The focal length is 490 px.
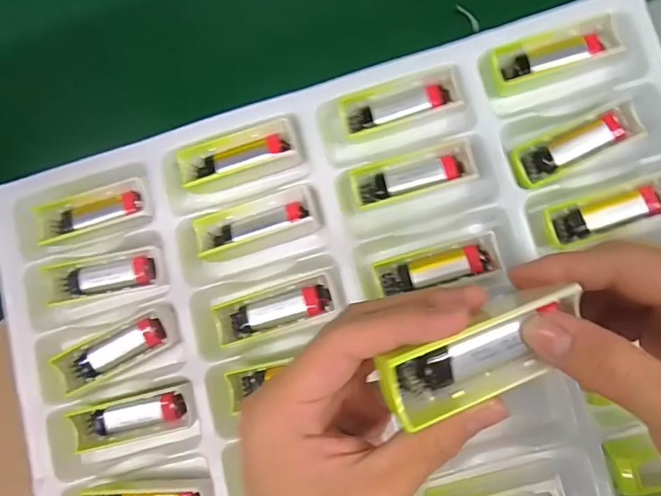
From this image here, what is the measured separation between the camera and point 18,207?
1.215 feet

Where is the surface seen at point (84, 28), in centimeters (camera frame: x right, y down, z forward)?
(-42.6, -38.4, 92.1)

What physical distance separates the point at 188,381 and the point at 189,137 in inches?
6.40

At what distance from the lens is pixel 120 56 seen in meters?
0.980

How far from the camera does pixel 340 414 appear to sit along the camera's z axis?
0.207 m

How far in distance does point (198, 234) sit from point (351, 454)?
0.207 m

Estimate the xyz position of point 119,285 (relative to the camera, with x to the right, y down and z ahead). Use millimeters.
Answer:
(-140, 26, 348)

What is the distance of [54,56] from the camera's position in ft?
2.925

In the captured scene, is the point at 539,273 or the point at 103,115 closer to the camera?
the point at 539,273

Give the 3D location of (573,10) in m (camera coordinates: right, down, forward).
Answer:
(0.161, -0.157, 0.313)

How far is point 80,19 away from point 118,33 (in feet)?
0.231

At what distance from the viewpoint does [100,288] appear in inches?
13.82

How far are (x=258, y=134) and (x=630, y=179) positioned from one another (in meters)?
0.246

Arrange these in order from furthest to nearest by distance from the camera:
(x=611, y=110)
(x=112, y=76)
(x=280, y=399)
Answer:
1. (x=112, y=76)
2. (x=611, y=110)
3. (x=280, y=399)

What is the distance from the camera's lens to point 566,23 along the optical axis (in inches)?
12.31

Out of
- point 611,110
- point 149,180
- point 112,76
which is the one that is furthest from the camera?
point 112,76

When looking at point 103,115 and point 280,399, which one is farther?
point 103,115

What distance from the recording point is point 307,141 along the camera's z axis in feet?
1.099

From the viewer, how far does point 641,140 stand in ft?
0.959

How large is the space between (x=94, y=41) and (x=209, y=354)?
2.745 ft

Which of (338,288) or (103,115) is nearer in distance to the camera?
(338,288)

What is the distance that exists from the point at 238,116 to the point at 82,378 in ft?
0.673

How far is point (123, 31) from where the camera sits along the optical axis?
0.973 m
